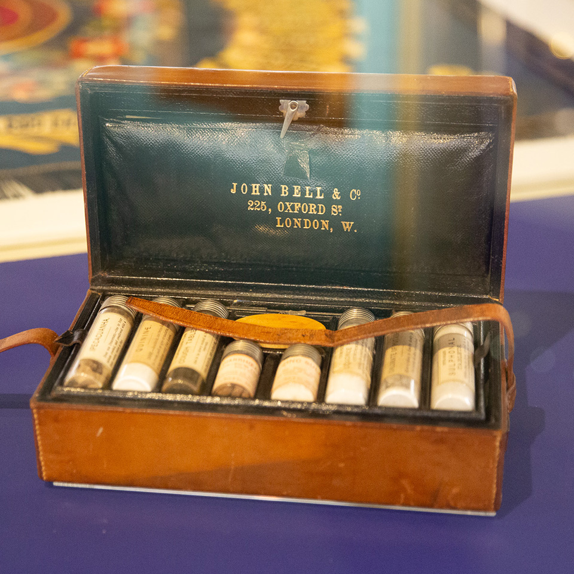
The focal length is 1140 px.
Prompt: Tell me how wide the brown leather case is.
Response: Around 21.1 cm.

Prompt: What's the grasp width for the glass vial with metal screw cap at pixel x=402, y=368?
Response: Around 1.5 cm.

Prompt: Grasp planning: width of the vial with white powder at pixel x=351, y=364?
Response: Around 1.6 cm.

